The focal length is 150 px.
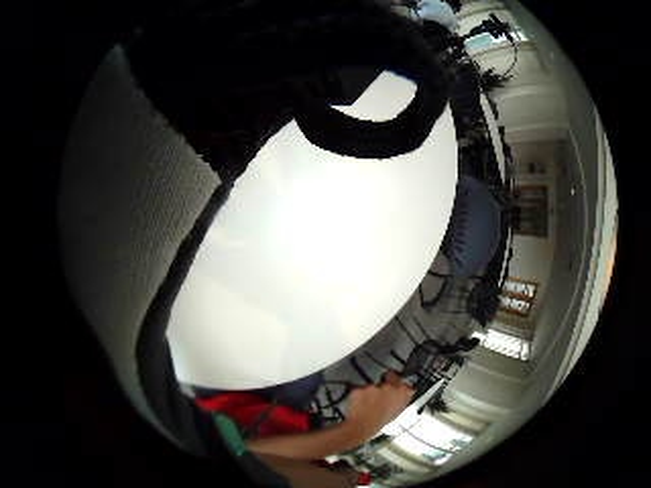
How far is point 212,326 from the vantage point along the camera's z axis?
11.9cm

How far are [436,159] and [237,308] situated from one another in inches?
15.28

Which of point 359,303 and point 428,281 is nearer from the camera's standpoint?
point 359,303

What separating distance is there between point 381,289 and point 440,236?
0.19m

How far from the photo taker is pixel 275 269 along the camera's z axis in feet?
0.47

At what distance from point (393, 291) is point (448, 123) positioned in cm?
43.1

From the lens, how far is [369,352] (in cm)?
156.8

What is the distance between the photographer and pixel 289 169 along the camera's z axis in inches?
5.52

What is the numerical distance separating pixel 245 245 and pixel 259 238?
15mm

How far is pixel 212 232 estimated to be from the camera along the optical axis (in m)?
0.12

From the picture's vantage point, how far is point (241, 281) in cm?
13.0

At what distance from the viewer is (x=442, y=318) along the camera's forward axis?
2264 mm

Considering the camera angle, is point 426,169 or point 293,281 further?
point 426,169

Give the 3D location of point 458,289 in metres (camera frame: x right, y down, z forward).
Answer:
(2.369, 1.020, 2.200)

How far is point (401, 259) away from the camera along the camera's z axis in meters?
0.22

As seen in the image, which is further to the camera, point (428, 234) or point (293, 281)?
point (428, 234)

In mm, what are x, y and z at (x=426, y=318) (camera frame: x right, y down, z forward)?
(1525, 1336, 2002)

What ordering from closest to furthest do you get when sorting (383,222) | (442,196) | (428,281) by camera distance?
(383,222), (442,196), (428,281)

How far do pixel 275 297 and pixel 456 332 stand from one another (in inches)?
152.58

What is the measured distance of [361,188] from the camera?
168 millimetres

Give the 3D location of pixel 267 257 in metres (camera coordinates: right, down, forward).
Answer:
(-0.060, 0.021, 0.138)

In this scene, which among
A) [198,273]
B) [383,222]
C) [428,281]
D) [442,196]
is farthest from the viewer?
[428,281]

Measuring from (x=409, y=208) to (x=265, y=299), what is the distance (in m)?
0.22
